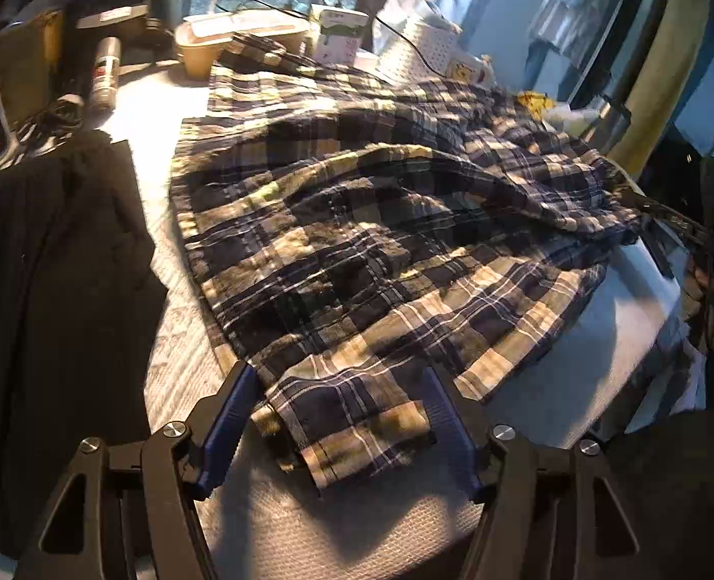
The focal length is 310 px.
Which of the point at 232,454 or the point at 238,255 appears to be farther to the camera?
the point at 238,255

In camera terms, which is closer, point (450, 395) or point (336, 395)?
point (450, 395)

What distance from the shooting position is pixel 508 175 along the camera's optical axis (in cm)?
24.5

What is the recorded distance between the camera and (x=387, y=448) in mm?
108

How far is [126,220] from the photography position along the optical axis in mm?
133

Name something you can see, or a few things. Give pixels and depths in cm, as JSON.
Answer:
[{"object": "navy-and-cream plaid pants", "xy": [383, 239], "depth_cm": 16.2}, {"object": "white textured table", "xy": [343, 538], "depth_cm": 9.5}]

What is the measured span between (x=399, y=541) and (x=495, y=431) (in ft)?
0.240

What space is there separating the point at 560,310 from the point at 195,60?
419 millimetres

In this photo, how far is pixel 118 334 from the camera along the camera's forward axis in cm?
10.6

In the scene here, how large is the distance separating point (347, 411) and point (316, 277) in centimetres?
6.1

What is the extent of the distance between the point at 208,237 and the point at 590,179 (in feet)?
1.168

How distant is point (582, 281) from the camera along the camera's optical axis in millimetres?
171

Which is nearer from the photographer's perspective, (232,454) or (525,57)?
(232,454)

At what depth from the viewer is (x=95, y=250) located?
0.371 feet

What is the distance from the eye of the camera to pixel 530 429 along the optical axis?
0.146m

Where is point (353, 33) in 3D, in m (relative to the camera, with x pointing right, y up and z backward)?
(0.001, 0.341, -0.311)

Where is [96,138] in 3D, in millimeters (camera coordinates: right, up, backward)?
(-174, 104, -136)

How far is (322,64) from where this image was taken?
0.330m
